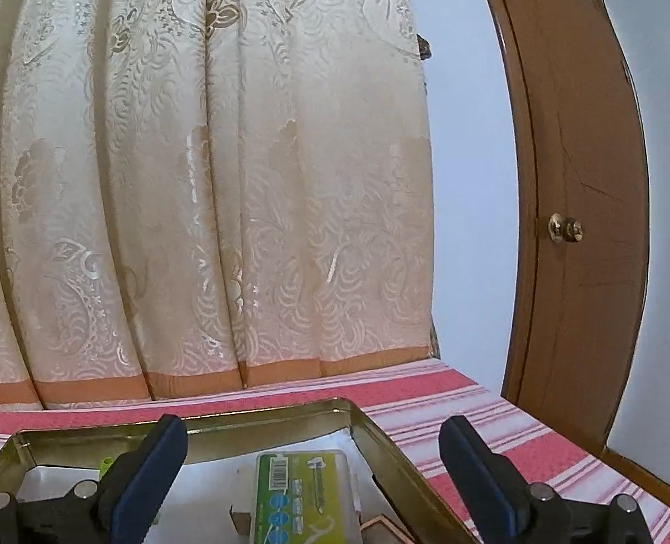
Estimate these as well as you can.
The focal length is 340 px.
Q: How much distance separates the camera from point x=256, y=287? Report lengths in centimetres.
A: 34.4
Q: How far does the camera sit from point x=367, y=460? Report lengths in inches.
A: 9.0
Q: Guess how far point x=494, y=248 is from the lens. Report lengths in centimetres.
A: 56.3
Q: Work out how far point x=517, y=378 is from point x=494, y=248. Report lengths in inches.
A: 11.6
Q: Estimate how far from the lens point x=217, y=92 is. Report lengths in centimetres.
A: 31.7
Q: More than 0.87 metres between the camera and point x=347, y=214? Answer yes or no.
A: no
